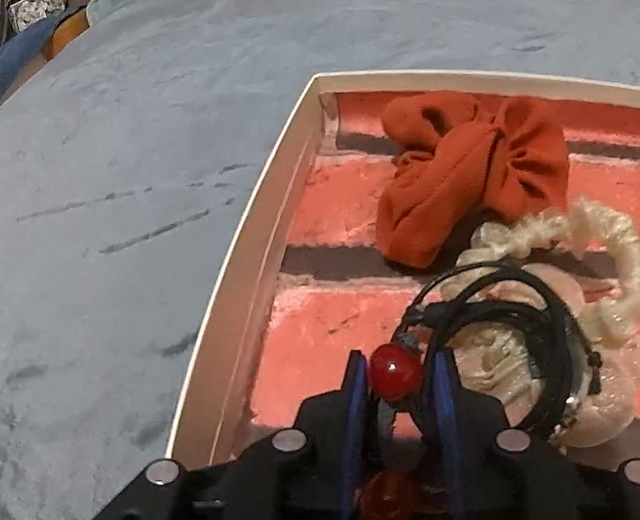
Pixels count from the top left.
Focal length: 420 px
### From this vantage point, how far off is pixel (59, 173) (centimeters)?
roughly 27.9cm

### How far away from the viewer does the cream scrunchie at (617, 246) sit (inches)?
roughly 4.2in

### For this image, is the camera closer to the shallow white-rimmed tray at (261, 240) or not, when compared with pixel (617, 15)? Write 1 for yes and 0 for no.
1

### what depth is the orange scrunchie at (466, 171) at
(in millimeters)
roughly 127mm

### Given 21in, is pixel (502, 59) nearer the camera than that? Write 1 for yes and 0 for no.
1

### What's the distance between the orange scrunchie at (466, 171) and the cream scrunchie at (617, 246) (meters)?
roughly 0.055m

